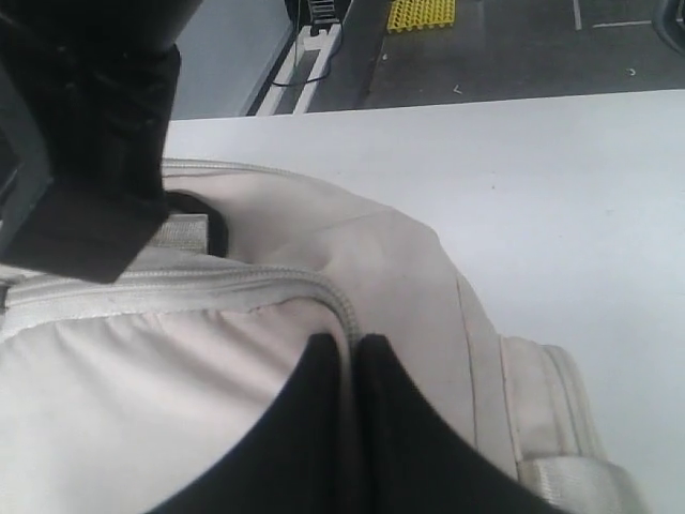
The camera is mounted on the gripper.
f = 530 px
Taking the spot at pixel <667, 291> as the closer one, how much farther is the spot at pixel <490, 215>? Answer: 0.082 m
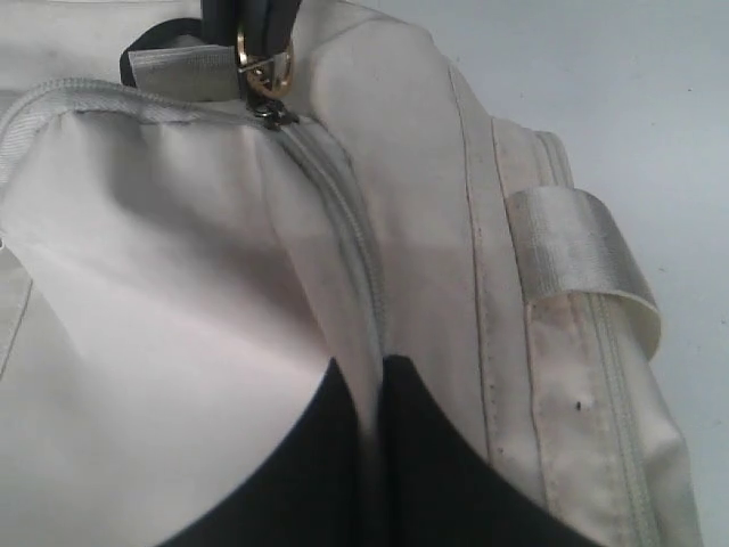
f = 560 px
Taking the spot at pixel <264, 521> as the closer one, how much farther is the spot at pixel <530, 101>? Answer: 0.365 m
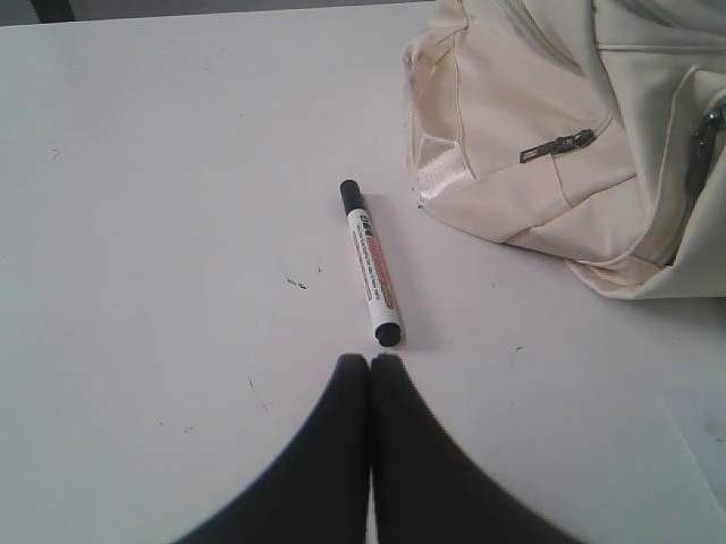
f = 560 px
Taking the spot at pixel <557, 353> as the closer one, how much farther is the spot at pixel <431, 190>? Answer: 0.094 m
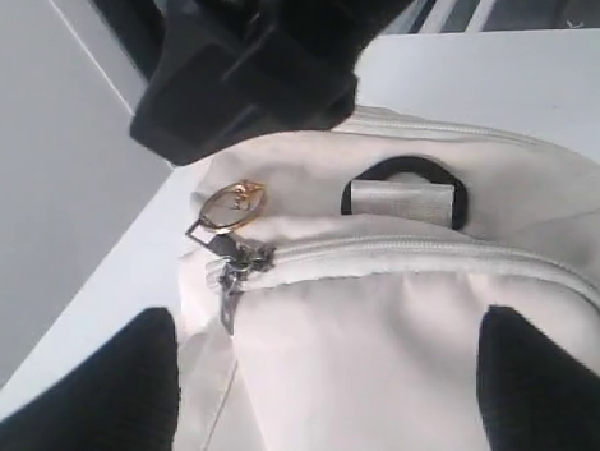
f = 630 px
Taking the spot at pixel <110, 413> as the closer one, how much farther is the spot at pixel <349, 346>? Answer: 0.168 m
